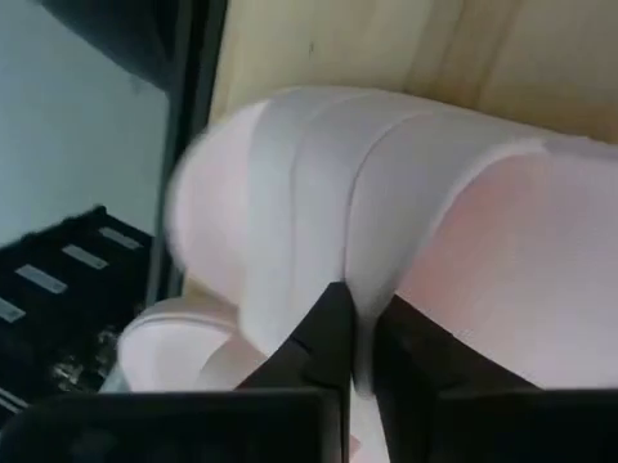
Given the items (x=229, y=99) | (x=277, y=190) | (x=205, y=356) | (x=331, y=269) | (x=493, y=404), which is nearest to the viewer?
(x=493, y=404)

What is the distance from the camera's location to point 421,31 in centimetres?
13.1

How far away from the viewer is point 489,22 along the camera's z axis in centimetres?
12.4

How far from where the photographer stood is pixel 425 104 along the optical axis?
0.122 meters

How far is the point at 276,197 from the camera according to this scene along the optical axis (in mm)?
137

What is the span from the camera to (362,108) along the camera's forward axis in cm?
11.9

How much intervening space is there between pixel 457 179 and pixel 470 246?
0.062m

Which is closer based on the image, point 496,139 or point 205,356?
point 496,139

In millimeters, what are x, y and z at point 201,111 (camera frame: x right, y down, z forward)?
(-44, -49, 172)

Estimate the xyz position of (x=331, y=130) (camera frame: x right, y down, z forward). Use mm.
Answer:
(6, -29, 118)

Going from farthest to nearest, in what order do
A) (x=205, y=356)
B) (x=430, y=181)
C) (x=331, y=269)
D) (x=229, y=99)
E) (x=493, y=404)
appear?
(x=205, y=356)
(x=229, y=99)
(x=331, y=269)
(x=430, y=181)
(x=493, y=404)

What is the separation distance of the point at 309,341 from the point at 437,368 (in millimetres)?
22

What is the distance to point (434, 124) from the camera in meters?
0.107

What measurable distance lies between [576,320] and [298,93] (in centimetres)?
12.5

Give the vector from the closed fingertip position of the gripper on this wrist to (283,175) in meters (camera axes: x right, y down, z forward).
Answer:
(-0.023, -0.036, 0.023)

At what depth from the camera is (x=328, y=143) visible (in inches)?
4.60

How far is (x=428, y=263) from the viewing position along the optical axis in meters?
0.145

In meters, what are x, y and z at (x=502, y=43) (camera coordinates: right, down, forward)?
(0.059, -0.058, 0.125)

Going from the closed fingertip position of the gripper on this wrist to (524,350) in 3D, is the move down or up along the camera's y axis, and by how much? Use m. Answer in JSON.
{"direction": "down", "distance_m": 0.026}

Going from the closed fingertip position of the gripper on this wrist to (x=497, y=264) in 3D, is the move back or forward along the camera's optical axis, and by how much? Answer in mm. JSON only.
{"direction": "forward", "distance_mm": 35}

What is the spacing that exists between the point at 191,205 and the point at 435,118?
11.1 centimetres

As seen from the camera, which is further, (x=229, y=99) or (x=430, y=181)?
(x=229, y=99)

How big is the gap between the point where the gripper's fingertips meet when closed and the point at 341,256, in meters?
0.013

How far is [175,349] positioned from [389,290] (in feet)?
0.445

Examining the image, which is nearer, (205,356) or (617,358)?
(617,358)

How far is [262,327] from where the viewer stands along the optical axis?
0.150 m

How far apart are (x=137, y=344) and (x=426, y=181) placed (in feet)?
0.535
